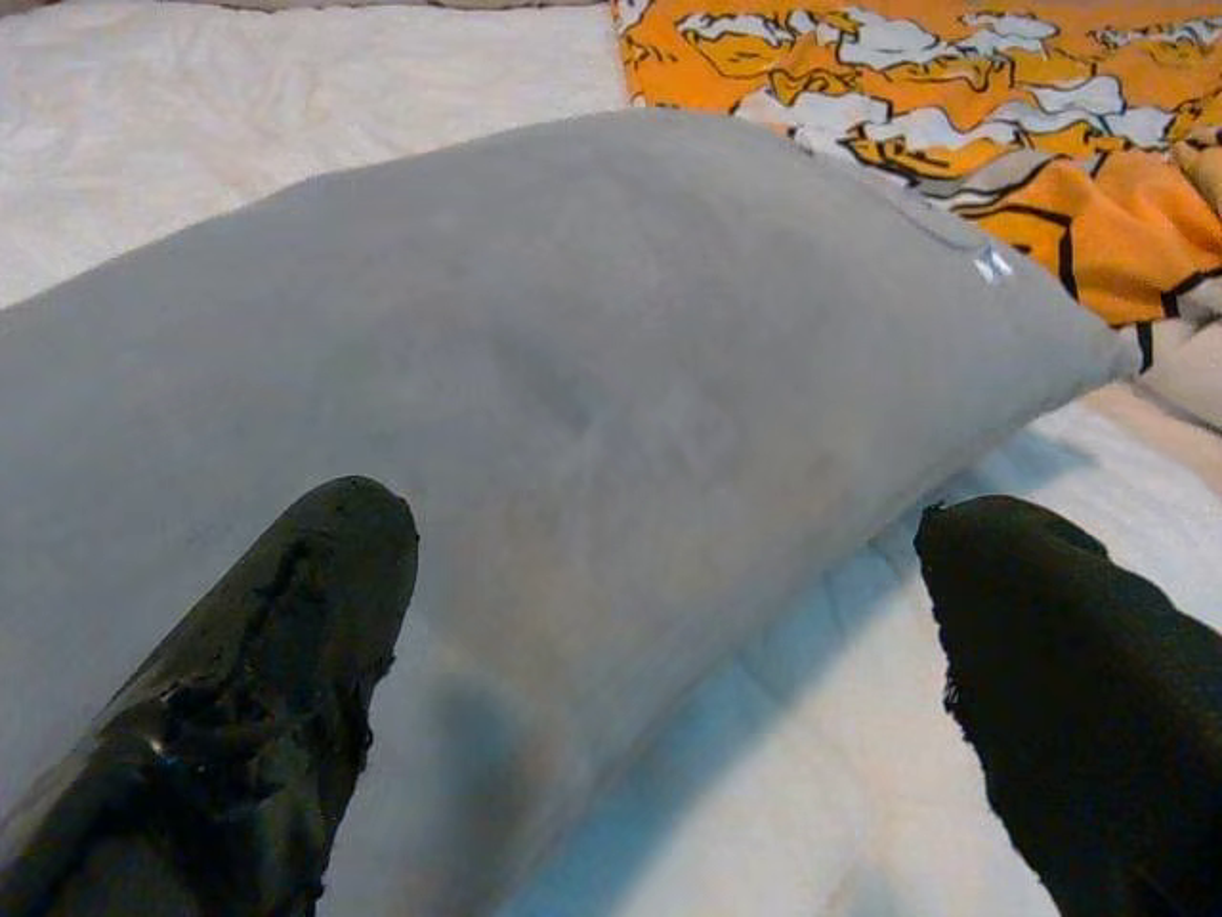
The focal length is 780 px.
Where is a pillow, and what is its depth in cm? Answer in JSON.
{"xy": [571, 384], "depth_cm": 17.6}
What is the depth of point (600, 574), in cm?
16.6
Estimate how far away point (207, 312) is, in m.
0.179
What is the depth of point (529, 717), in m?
0.152
